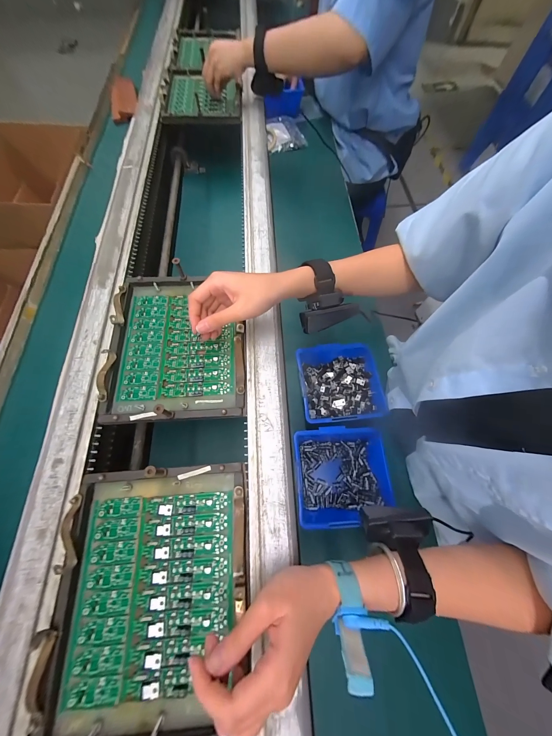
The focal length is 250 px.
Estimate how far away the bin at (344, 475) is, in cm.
36.3
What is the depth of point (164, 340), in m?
0.334
